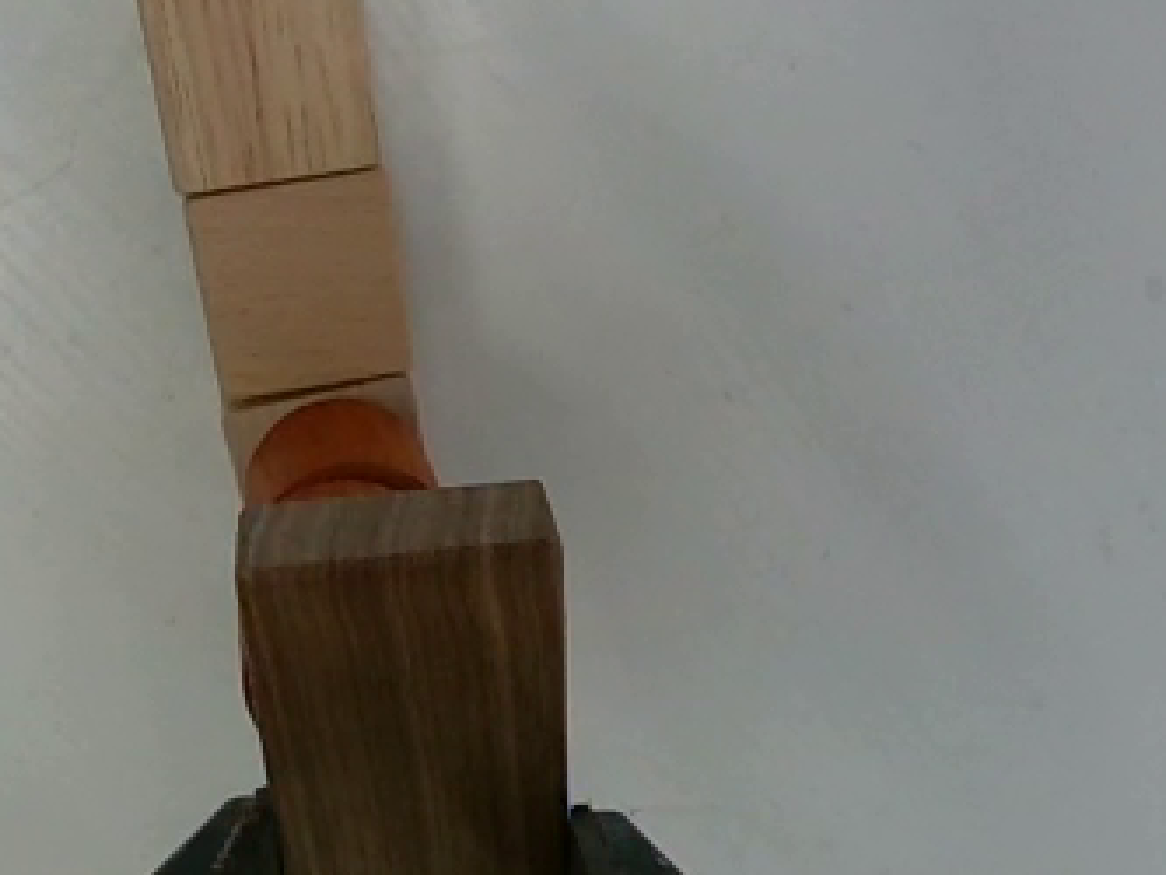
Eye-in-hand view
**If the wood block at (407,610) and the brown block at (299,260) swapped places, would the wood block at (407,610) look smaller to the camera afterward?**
yes

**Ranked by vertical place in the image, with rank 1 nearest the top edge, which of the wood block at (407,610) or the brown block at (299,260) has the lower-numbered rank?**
the brown block

